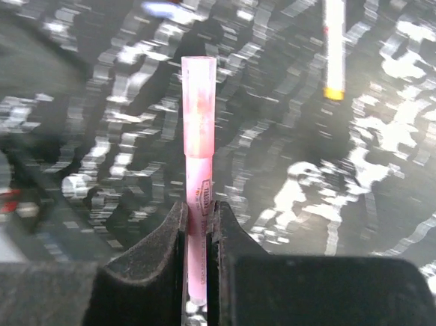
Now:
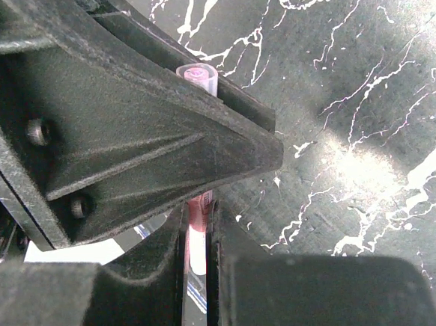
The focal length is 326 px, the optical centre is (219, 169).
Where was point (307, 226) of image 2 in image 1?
hidden
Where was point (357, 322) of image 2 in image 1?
on the gripper
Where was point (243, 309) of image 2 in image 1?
on the gripper
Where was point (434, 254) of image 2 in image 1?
hidden
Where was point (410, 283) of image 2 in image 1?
on the gripper
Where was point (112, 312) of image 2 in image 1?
on the gripper
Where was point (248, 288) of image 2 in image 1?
on the gripper
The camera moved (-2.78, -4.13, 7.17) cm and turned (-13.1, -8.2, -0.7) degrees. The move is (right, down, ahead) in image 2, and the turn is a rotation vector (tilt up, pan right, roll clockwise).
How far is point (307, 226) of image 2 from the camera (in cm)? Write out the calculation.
Same point in image 1: hidden, so can't triangulate
Depth ~ 26.3 cm
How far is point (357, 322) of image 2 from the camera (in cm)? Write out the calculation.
Same point in image 1: it moves with the camera, so can't triangulate
Depth ~ 3.0 cm
